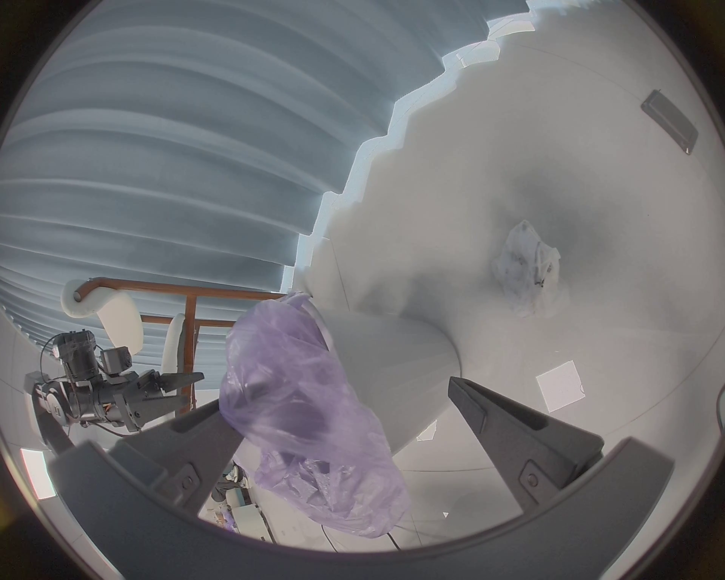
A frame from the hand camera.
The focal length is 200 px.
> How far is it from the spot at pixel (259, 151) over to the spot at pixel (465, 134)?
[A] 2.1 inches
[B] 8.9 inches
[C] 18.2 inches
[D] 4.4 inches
C
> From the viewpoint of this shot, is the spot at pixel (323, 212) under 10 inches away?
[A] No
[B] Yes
A
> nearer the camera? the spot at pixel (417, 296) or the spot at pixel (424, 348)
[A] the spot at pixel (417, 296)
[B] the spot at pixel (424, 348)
B
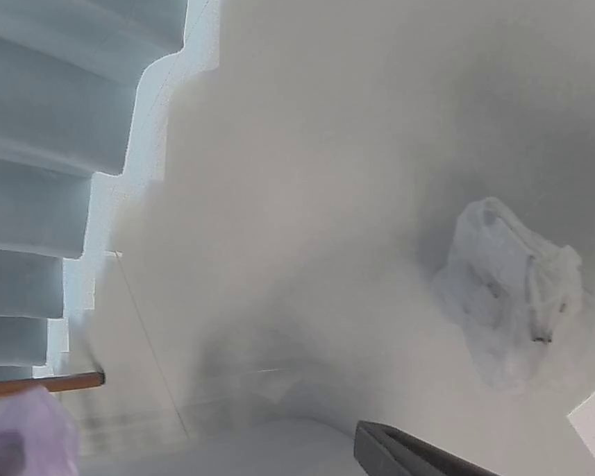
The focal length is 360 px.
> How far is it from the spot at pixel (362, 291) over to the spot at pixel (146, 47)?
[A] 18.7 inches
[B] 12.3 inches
A
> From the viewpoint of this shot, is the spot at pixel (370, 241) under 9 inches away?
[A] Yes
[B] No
B
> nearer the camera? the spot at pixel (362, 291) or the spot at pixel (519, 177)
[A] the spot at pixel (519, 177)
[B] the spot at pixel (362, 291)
A
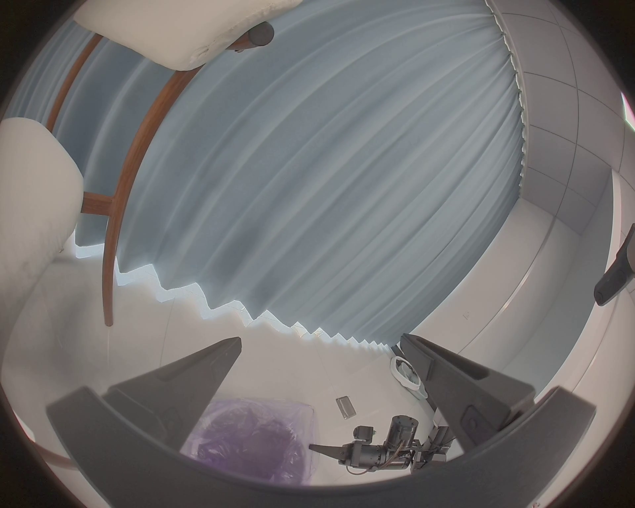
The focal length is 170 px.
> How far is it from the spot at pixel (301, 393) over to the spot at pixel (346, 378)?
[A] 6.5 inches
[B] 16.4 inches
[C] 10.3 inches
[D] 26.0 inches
B
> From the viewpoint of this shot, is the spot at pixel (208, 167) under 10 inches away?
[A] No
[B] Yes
A
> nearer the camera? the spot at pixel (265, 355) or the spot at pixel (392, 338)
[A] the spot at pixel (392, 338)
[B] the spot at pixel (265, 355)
B
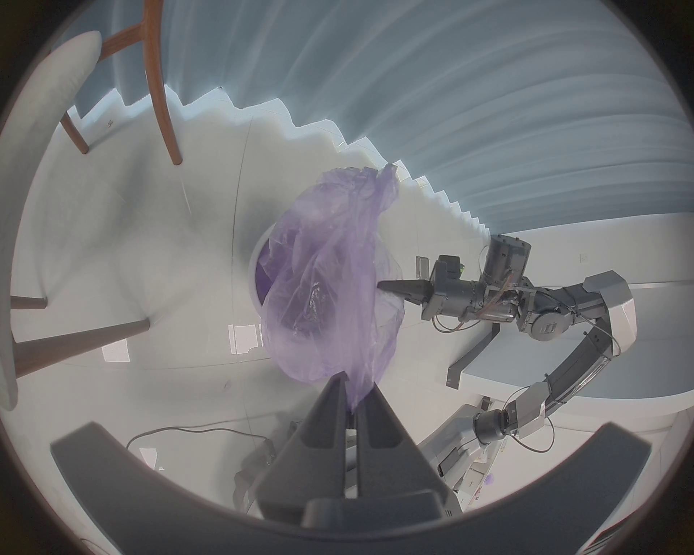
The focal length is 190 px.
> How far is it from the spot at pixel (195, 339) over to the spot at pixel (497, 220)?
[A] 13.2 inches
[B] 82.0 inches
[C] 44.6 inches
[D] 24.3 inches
B
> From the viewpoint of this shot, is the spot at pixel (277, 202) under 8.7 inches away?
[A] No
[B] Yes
A
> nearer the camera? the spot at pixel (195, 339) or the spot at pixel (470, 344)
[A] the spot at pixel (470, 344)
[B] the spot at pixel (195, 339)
B
